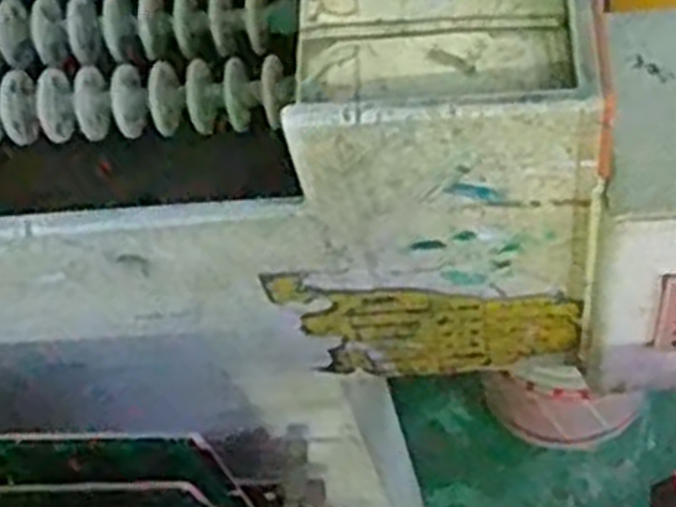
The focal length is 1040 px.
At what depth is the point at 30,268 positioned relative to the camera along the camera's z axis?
57.1 cm

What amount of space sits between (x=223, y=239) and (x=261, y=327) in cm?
9.6

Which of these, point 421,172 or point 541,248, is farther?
point 541,248

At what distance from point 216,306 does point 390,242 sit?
11.9cm

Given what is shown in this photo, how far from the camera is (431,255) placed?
0.549 metres

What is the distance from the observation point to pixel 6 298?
1.974ft

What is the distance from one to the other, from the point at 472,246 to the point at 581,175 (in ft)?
0.260

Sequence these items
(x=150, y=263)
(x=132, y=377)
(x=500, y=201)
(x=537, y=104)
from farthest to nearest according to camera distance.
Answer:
(x=132, y=377) > (x=150, y=263) > (x=500, y=201) > (x=537, y=104)

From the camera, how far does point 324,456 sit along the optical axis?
0.818m

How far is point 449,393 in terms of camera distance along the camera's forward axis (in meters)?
1.522

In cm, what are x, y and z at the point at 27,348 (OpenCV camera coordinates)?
(-18.1, 5.6, 64.9)

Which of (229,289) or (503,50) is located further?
(229,289)

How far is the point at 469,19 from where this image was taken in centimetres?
49.2

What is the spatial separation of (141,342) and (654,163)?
1.068ft

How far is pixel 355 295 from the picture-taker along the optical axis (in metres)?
0.588

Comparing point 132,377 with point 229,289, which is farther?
point 132,377

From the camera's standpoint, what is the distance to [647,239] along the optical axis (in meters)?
0.497

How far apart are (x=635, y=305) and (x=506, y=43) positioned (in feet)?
0.549

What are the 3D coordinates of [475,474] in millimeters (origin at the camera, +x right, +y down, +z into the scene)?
(200, 320, 1505)

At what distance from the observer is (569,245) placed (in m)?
0.532

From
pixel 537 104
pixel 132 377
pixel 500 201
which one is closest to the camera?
pixel 537 104

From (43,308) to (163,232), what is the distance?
0.108 meters

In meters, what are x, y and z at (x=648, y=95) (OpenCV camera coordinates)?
(0.156, -0.079, 0.510)
